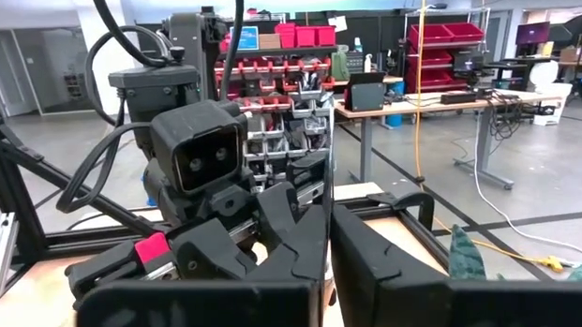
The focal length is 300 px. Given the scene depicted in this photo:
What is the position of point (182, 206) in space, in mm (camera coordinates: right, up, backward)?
(-70, -28, -197)

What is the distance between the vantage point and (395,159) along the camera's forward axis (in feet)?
11.115

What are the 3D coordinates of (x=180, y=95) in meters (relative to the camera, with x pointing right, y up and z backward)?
(-0.083, 0.051, -0.229)

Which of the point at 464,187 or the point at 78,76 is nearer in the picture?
the point at 464,187

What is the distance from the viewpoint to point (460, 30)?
451.7cm

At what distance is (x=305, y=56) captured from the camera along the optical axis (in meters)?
2.106

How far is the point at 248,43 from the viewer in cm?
202.4

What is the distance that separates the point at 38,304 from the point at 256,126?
1.782 meters

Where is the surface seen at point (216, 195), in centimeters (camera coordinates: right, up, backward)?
(-5.0, -2.1, -20.4)

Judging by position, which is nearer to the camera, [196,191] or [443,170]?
[196,191]

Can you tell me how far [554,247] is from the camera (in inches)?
71.27

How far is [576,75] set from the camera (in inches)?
193.61

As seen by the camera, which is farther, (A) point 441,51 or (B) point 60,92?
(B) point 60,92

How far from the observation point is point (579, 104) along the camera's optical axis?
514.1 centimetres

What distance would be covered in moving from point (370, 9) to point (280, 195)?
16.346ft

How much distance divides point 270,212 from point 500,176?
10.368 feet

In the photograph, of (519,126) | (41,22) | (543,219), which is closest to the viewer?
(543,219)

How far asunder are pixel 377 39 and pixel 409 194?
4.381m

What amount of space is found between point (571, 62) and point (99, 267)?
6.815 m

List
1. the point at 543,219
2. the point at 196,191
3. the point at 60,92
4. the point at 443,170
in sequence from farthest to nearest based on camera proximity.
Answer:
the point at 60,92
the point at 443,170
the point at 543,219
the point at 196,191

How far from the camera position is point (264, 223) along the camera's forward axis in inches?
7.62

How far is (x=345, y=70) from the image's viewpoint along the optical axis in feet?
11.438

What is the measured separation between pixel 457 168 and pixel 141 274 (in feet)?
11.115
